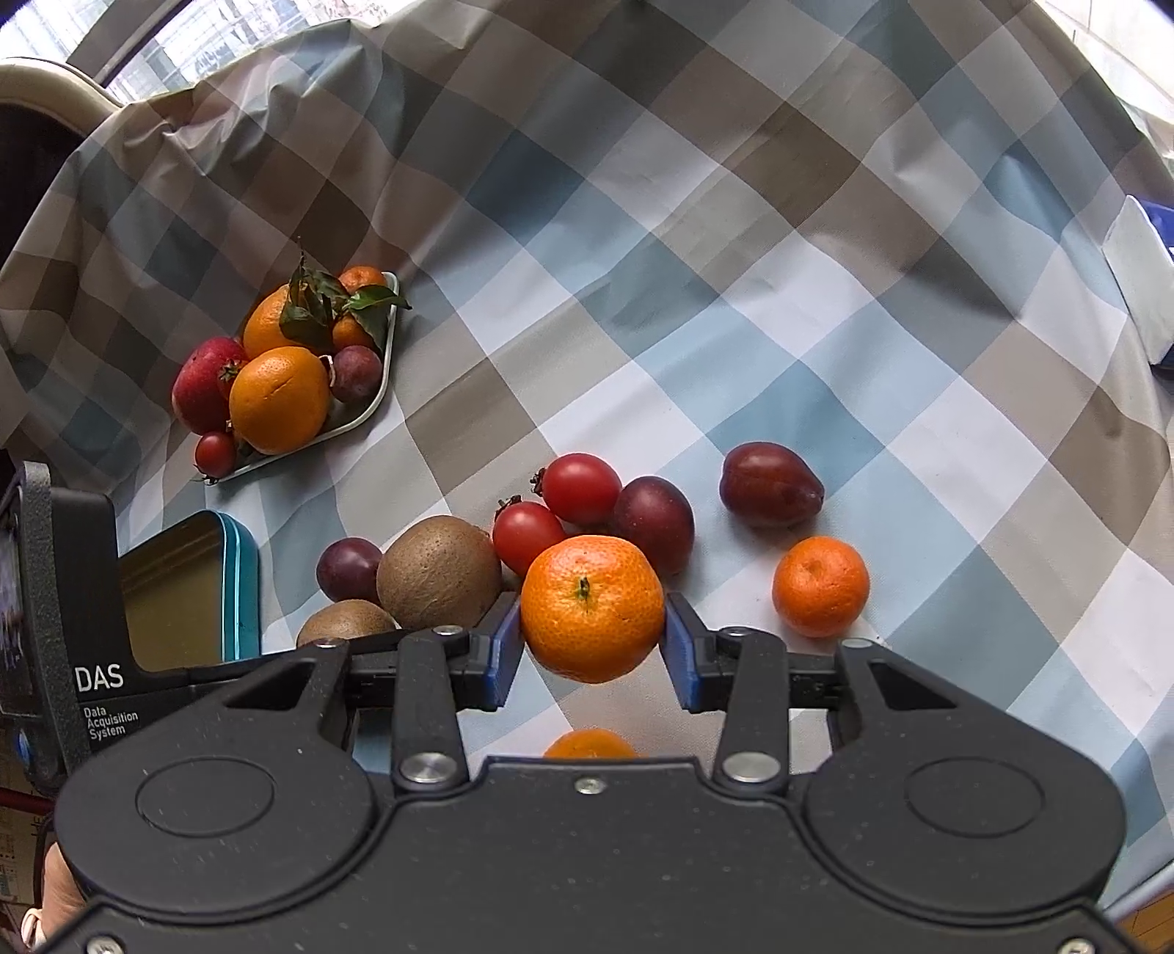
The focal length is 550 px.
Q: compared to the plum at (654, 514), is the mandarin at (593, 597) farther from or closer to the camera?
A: Closer.
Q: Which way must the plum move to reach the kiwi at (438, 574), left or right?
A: Left.
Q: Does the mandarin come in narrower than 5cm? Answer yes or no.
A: Yes.
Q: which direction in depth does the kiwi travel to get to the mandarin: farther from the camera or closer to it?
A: Closer.
